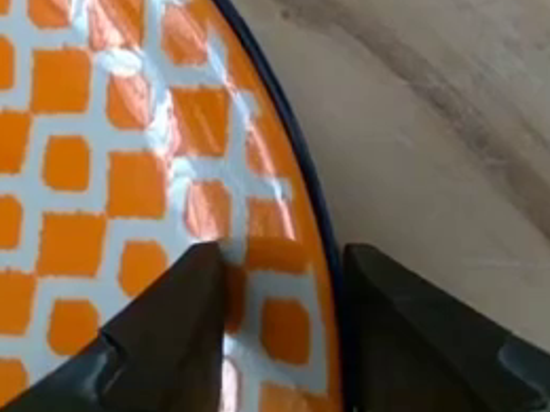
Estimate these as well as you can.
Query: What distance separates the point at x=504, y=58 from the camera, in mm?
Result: About 101 millimeters.
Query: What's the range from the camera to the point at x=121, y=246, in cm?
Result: About 11 centimeters.
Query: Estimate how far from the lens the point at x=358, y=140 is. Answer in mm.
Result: About 105 millimeters.
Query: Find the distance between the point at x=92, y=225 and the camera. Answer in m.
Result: About 0.11 meters.
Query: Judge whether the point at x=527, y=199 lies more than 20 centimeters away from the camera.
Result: No.
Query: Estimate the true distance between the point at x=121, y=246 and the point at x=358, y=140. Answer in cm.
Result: About 4 centimeters.
